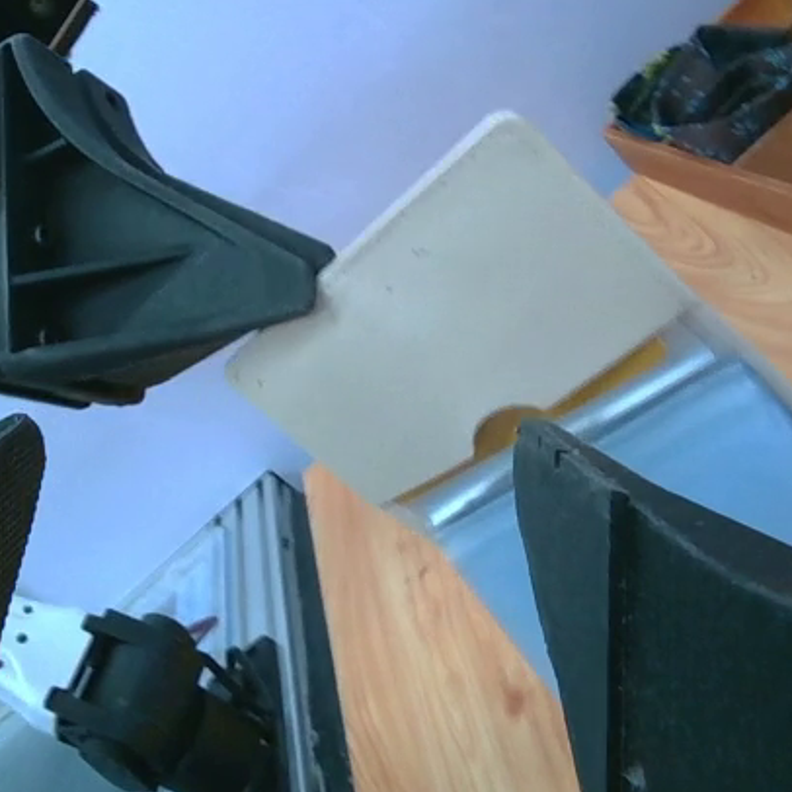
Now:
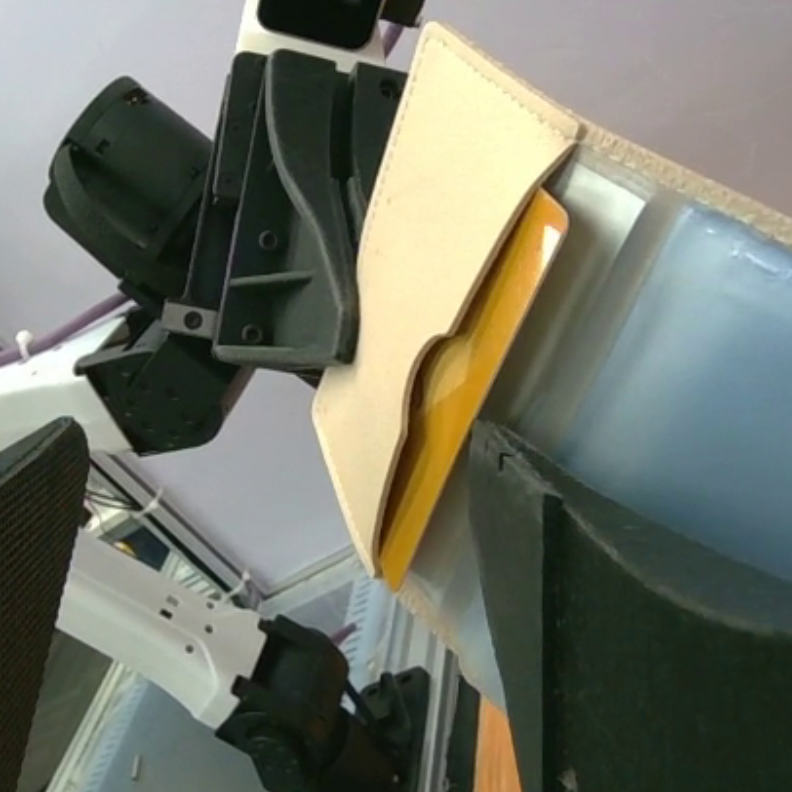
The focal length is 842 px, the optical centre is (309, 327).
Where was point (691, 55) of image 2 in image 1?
[399, 4]
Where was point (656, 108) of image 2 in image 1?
[378, 56]
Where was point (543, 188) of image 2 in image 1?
moved
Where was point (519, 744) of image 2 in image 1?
on the gripper
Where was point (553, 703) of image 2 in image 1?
on the gripper
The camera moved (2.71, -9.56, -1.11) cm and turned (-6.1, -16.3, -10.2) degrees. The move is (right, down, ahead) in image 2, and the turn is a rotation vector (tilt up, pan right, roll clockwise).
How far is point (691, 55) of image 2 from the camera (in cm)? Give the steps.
Match in image 1: (399, 4)
Lens distortion: small
With the camera's turn undone = (399, 4) rotated by (6.1, 16.3, 10.2) degrees = (742, -91)
Disparity in y = -91 - 55 = -146 px
Pixels from centre = -91 - 327 = -418 px
Depth = (focal length * move down - pixels from centre * move ahead) / disparity = (842 * (-9.56) - (-418) * (-1.11)) / (-146) = (-8049.52 - 463.98) / (-146) = -8513.5 / (-146) = 58.3 cm
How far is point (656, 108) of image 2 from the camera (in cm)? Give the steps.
Match in image 1: (378, 56)
Lens distortion: small
With the camera's turn undone = (378, 56) rotated by (6.1, 16.3, 10.2) degrees = (703, -31)
Disparity in y = -31 - 108 = -139 px
Pixels from centre = -31 - 327 = -358 px
Depth = (focal length * move down - pixels from centre * move ahead) / disparity = (842 * (-9.56) - (-358) * (-1.11)) / (-139) = (-8049.52 - 397.38) / (-139) = -8446.9 / (-139) = 60.8 cm
